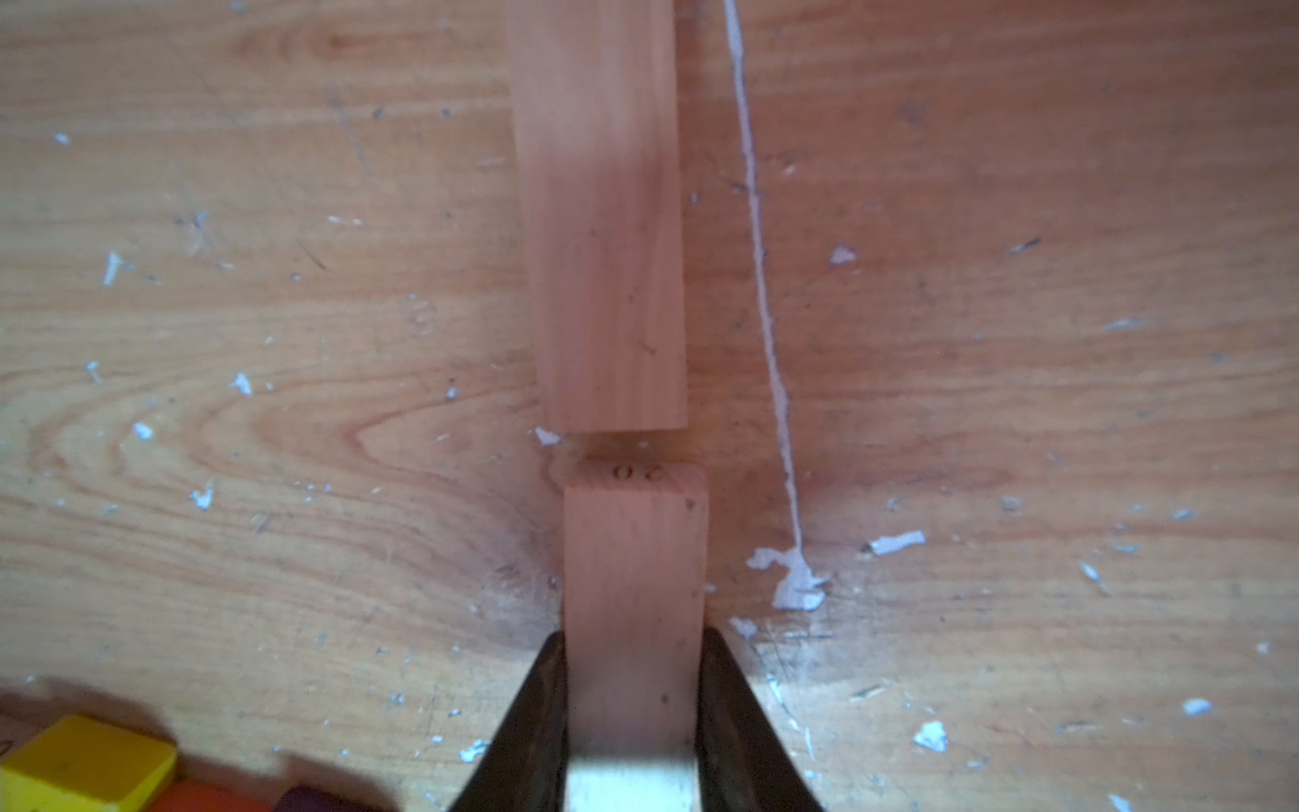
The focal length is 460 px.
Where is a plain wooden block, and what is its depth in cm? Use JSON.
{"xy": [634, 563], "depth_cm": 8.0}
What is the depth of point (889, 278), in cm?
8.0
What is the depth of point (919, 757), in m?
0.099
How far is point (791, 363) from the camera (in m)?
0.084
